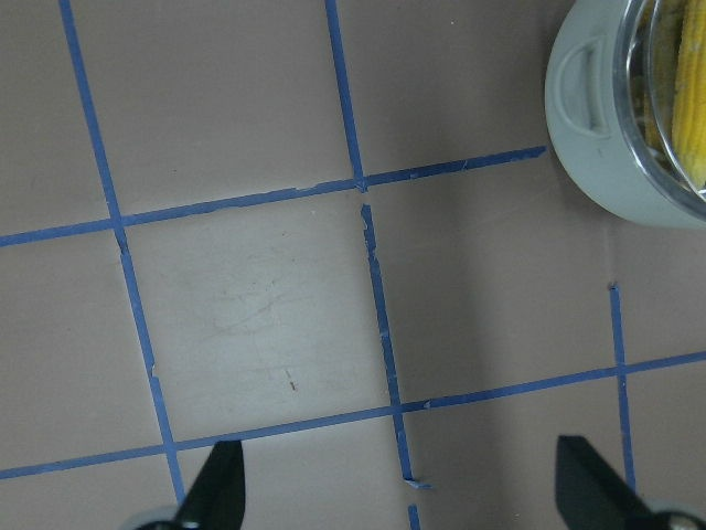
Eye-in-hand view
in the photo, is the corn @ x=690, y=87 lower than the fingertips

No.

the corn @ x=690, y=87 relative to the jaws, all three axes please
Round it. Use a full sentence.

Seen from the gripper's frame, the fingertips reach the corn @ x=690, y=87 by moving 23 cm right, 16 cm up and 23 cm forward.

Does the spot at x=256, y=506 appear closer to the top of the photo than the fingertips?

No.

